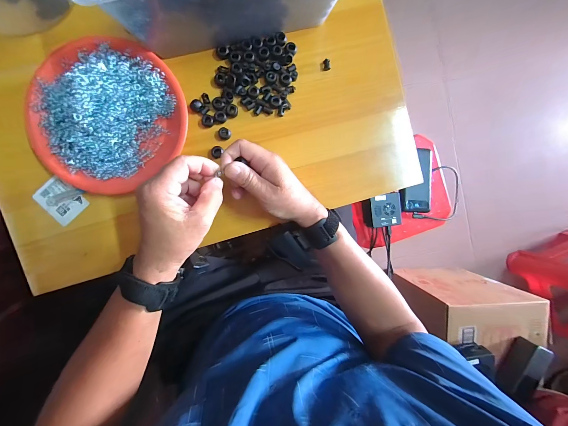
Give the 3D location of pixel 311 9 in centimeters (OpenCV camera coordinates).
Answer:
(3.5, -26.0, 32.4)

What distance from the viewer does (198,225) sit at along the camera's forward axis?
0.27 meters

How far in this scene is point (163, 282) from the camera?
0.28 metres

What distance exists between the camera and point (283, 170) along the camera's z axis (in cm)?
31.4

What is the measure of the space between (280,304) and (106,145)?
0.33 m

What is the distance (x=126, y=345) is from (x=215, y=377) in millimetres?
101

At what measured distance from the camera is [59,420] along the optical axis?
0.797 ft

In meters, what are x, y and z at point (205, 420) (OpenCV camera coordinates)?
(-0.072, 0.189, 0.232)

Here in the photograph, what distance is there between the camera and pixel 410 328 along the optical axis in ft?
1.12

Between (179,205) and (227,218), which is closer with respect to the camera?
(179,205)

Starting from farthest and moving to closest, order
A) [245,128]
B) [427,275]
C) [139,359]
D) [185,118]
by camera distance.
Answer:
[427,275] → [245,128] → [185,118] → [139,359]

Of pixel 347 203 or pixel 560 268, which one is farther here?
pixel 560 268

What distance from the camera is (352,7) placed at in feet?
1.18

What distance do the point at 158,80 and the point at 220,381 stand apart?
0.37 metres

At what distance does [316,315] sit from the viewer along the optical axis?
38.6cm

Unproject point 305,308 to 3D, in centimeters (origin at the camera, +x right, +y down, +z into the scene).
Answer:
(3.4, 14.9, 39.5)

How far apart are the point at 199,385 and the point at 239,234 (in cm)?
19.2

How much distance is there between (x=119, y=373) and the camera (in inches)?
10.59

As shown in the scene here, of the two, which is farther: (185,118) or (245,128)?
(245,128)

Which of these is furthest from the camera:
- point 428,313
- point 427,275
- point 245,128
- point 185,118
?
point 427,275

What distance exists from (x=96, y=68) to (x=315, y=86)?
0.924 ft

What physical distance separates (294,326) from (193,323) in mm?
182

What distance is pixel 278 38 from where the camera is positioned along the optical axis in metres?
0.36
